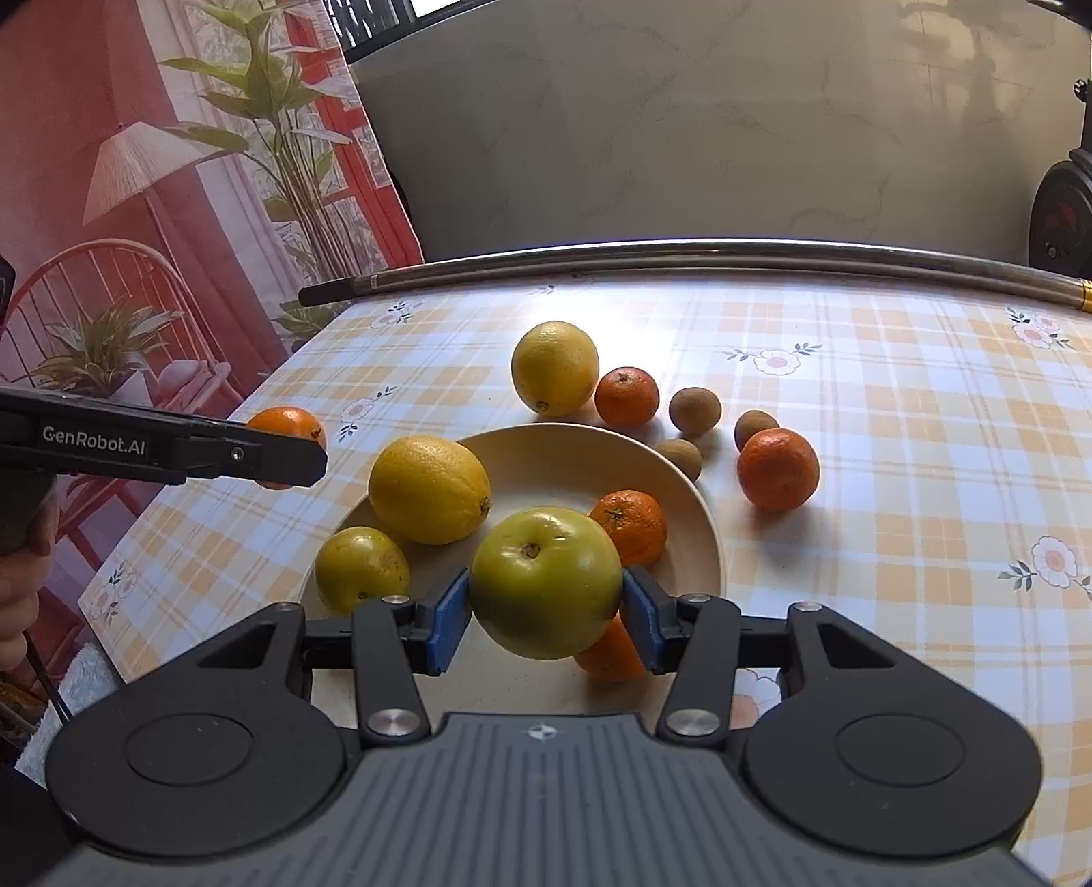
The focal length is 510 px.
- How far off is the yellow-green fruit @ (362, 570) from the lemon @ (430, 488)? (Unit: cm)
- Roughly 5 centimetres.
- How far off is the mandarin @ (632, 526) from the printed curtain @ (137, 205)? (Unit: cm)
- Roughly 88 centimetres.
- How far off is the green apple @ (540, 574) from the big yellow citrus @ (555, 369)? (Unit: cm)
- Roughly 18 centimetres.
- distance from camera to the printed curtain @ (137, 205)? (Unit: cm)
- Estimated at 55 centimetres.
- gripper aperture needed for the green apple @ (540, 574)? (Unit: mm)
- The green apple @ (540, 574): about 39 millimetres.
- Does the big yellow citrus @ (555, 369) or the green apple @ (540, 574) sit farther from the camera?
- The big yellow citrus sits farther back.
